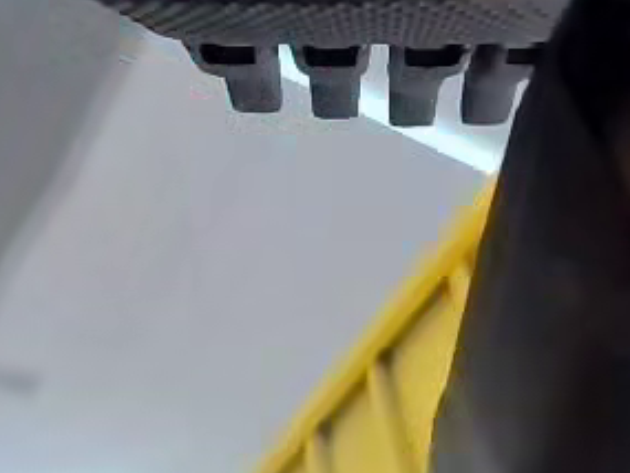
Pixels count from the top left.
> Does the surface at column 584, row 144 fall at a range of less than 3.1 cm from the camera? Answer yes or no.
no
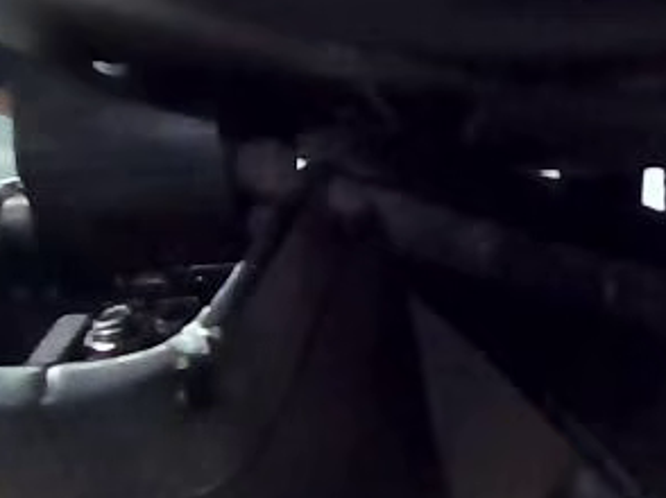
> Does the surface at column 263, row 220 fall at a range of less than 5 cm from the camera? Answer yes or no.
no
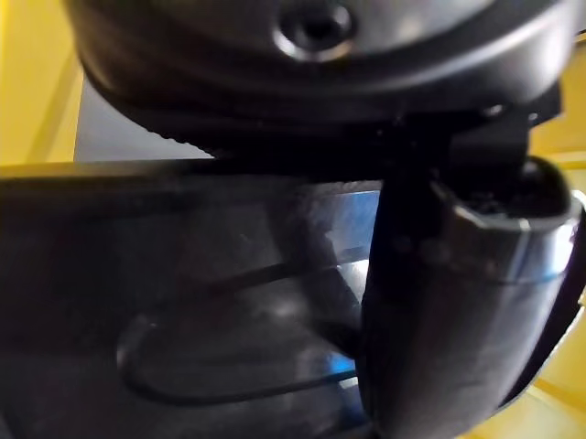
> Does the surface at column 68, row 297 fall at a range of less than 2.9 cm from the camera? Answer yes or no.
no
